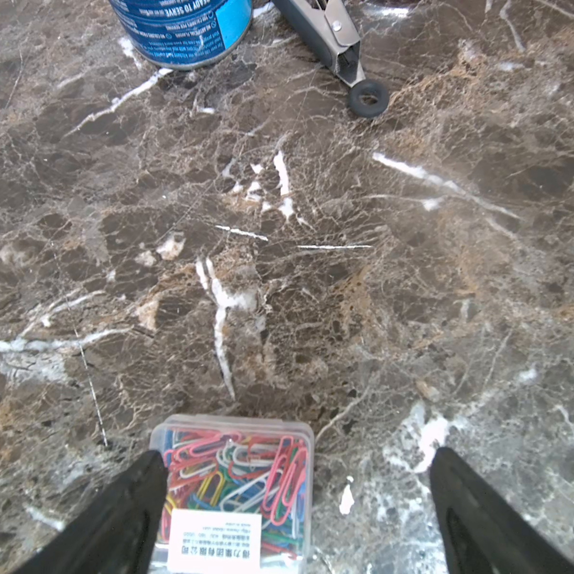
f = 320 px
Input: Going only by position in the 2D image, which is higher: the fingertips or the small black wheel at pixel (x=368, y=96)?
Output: The small black wheel at pixel (x=368, y=96)
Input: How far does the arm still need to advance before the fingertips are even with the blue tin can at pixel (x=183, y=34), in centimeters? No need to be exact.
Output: 16
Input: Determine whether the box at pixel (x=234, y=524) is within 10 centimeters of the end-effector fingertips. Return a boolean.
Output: True
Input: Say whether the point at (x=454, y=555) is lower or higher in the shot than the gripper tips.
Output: Lower
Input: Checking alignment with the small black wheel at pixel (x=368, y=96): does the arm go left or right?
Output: right
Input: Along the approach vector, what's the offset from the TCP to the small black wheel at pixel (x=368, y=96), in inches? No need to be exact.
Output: 6
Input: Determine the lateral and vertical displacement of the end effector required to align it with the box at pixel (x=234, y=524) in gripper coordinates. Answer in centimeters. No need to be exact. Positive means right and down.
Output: [-3, 4]
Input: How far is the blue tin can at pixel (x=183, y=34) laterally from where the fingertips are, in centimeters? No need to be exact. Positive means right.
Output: -7
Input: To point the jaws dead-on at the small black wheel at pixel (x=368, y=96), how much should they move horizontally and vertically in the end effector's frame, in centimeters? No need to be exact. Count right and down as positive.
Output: [4, -10]
